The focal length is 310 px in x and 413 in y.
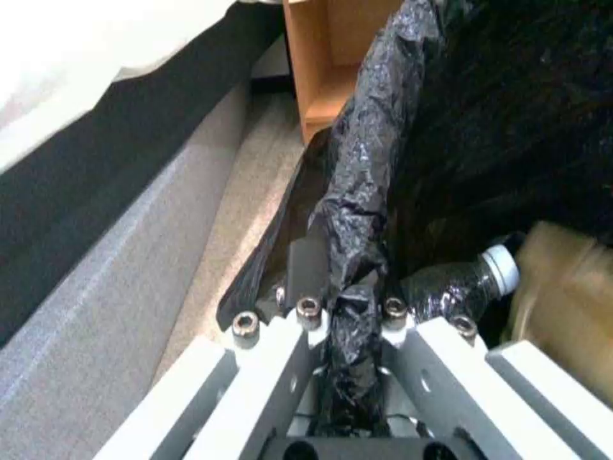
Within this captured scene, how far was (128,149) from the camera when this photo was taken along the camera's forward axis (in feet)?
1.35

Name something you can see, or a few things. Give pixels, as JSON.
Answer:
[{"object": "clear bottle", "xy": [472, 277]}]

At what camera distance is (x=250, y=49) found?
0.70m

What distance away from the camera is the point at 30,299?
1.042 ft

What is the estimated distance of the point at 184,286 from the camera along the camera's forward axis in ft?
1.81

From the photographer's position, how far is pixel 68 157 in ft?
1.08

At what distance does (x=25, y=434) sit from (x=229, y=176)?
576 millimetres

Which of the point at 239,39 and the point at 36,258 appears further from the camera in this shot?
the point at 239,39

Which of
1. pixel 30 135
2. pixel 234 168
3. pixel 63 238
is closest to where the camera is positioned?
pixel 30 135

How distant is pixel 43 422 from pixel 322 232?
0.37 meters

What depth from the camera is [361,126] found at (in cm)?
11.9

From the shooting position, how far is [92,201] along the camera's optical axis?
36.9 centimetres

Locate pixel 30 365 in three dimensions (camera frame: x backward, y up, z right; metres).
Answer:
(-0.304, -0.099, -0.273)

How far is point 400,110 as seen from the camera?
12.4 cm

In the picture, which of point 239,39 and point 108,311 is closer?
point 108,311

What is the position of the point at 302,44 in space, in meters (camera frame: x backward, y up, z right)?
(-0.747, 0.339, -0.011)

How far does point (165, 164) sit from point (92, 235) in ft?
0.50

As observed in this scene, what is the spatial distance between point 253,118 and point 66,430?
0.81 metres
